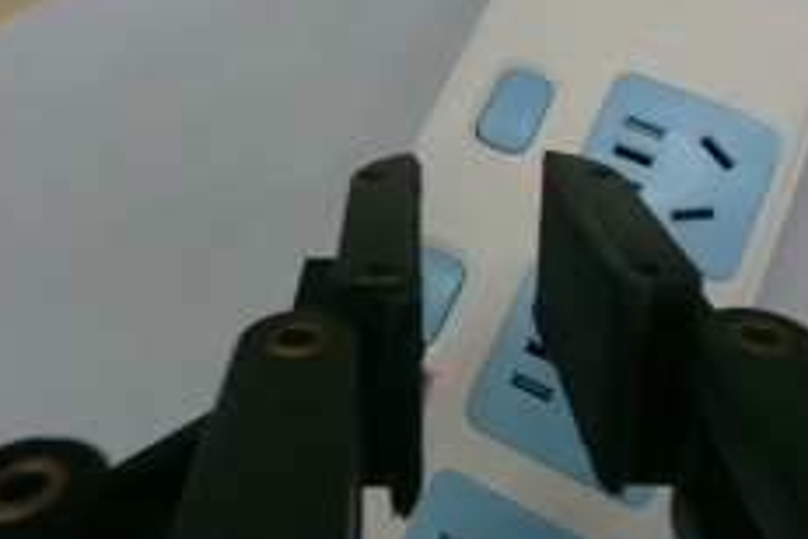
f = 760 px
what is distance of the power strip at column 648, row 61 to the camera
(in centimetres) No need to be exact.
16
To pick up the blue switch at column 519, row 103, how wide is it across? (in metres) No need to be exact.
0.01
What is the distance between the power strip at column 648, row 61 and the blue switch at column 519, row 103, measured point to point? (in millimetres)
28
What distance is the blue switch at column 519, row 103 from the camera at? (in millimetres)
156
